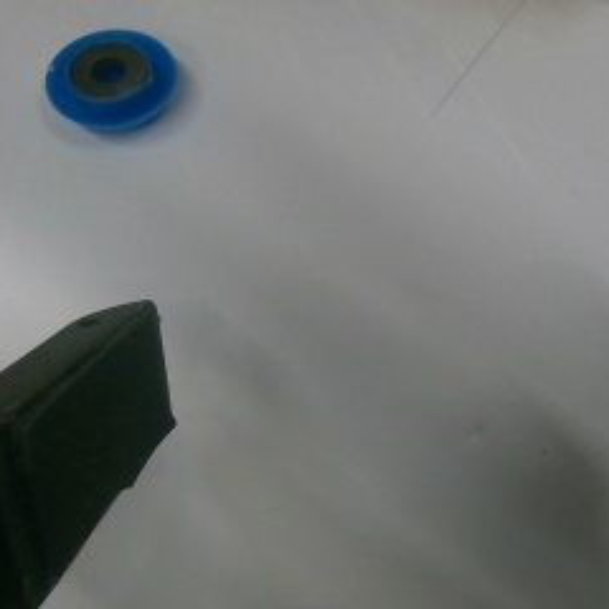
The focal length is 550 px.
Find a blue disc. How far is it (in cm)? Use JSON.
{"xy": [112, 72], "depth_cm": 12.8}
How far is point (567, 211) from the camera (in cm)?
13.5
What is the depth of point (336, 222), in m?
0.127
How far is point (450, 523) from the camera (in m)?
0.107
